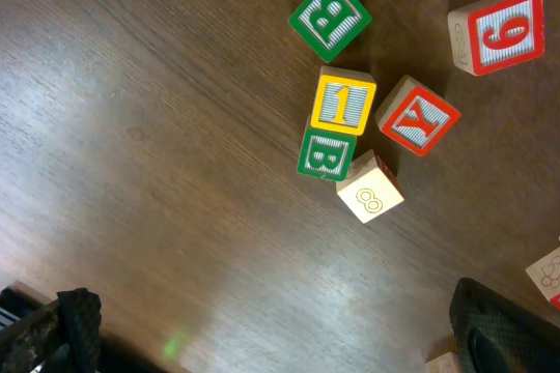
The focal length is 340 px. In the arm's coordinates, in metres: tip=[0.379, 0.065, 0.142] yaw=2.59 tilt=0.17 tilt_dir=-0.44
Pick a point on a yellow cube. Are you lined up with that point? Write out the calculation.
Yellow cube: at (345, 87)
Going straight down, the gripper lands at: (297, 151)
Gap right in the picture ≈ 0.024 m
Gap up in the picture ≈ 0.039 m
Picture right, in the arm's axes = (cos(yaw), sin(yaw)) = (cos(2.59), sin(2.59)) = (-0.852, 0.524)
Picture up, in the arm's axes = (-sin(yaw), cos(yaw)) = (-0.524, -0.852)
Move = gap right · picture right + gap up · picture up = 0.024 · (-0.852, 0.524) + 0.039 · (-0.524, -0.852) = (-0.041, -0.021) m
Goal = tip + move = (0.379, 0.065) + (-0.041, -0.021) = (0.338, 0.044) m
Length of the move = √((-0.041)² + (-0.021)²) = 0.046 m
Lined up (within 0.02 m)? 0.046 ≥ 0.02, so no
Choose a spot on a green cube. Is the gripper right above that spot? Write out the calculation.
Green cube: at (328, 146)
Going straight down, the gripper lands at: (297, 151)
Gap right in the picture ≈ 0.018 m
Gap up in the picture ≈ 0.005 m
Picture right, in the arm's axes = (cos(yaw), sin(yaw)) = (cos(2.59), sin(2.59)) = (-0.852, 0.524)
Picture up, in the arm's axes = (-sin(yaw), cos(yaw)) = (-0.524, -0.852)
Move = gap right · picture right + gap up · picture up = 0.018 · (-0.852, 0.524) + 0.005 · (-0.524, -0.852) = (-0.018, 0.005) m
Goal = tip + move = (0.379, 0.065) + (-0.018, 0.005) = (0.361, 0.070) m
Length of the move = √((-0.018)² + 0.005²) = 0.019 m
Lined up (within 0.02 m)? 0.019 < 0.02, so yes
